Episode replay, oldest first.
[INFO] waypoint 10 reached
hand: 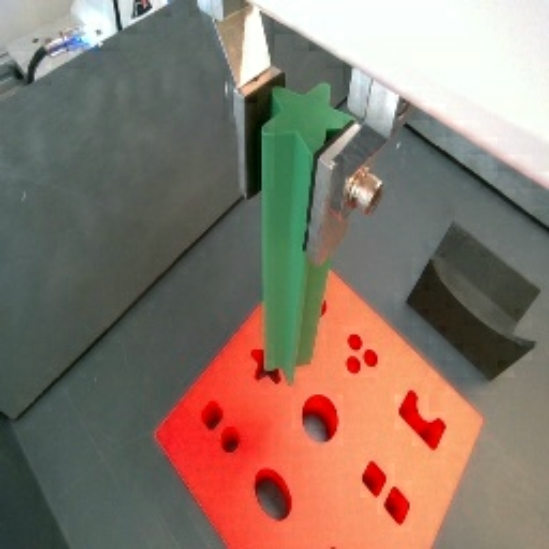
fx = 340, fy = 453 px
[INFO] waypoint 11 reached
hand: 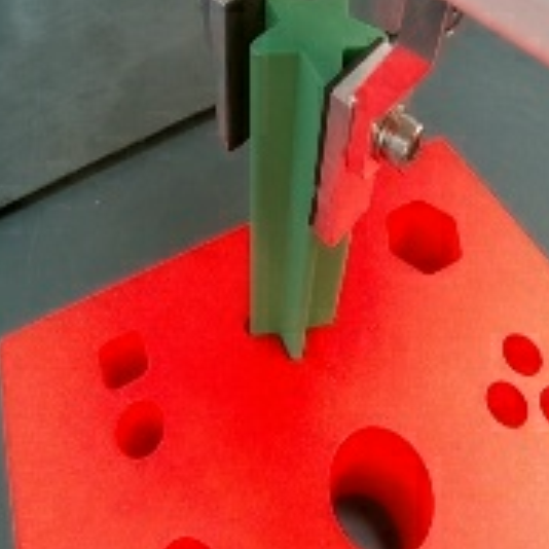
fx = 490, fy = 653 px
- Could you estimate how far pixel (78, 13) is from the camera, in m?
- Depth: 0.30 metres.
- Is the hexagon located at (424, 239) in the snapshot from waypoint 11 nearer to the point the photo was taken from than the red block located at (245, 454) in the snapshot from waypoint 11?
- Nope
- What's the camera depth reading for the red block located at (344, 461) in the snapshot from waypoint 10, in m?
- Approximately 0.31 metres.
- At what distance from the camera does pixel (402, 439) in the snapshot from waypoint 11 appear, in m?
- Maybe 0.18 metres.
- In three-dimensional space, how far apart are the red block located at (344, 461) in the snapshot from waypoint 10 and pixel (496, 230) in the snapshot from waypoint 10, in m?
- About 0.37 metres.
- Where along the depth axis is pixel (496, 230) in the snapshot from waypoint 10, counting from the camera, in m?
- 0.49 metres.
